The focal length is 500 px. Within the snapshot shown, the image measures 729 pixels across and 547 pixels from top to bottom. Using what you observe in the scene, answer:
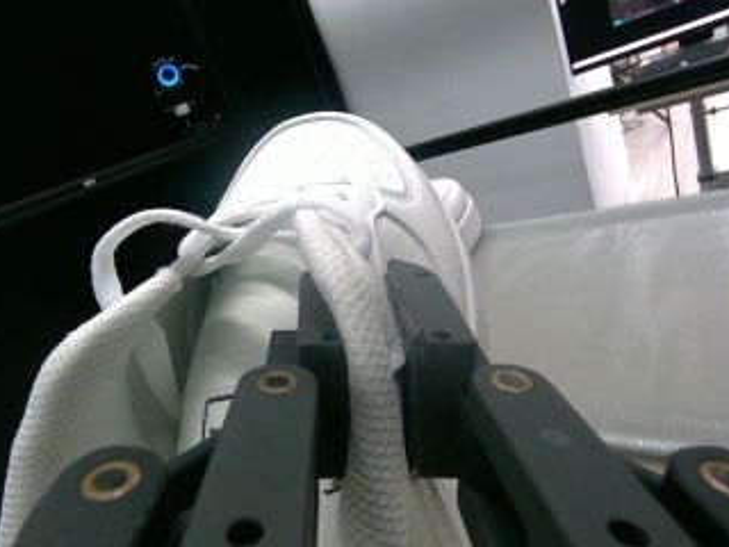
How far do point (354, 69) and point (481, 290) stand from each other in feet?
5.367

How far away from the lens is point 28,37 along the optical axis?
3.609ft

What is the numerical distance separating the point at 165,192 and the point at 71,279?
345 mm

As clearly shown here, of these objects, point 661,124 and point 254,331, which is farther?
point 661,124

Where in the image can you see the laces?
[183,245]

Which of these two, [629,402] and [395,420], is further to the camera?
[629,402]

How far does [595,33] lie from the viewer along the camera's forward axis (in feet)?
4.687

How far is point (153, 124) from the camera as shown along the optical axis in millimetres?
1341

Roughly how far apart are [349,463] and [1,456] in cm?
127.0

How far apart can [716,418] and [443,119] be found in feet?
5.456

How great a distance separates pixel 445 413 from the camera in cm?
7.9

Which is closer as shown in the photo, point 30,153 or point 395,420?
point 395,420

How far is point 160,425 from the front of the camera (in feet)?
0.396

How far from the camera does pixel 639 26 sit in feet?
4.527

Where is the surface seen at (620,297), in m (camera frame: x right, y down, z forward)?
(0.150, 0.014, 0.305)

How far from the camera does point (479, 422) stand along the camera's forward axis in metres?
0.070

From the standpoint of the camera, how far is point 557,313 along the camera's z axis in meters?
0.314

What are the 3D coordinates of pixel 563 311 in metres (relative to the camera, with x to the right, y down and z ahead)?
(0.121, 0.023, 0.313)
